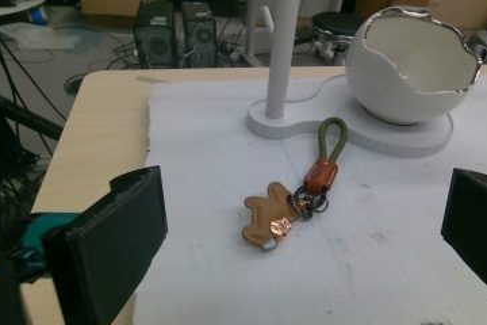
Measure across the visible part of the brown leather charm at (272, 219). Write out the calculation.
Physical size: about 3.8 cm
Edges: (248, 198), (287, 232)
Size in pixels = sqrt((287 - 248)^2 + (232 - 198)^2) = 52 px
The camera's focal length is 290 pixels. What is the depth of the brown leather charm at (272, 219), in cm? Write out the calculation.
Depth = focal length * physical size / size in pixels = 290 * 3.8 / 52 = 21.2 cm
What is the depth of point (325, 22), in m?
1.35
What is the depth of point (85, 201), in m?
0.25
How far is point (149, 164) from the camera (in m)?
0.26
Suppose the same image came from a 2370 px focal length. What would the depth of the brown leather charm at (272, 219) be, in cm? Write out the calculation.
Depth = focal length * physical size / size in pixels = 2370 * 3.8 / 52 = 173.2 cm
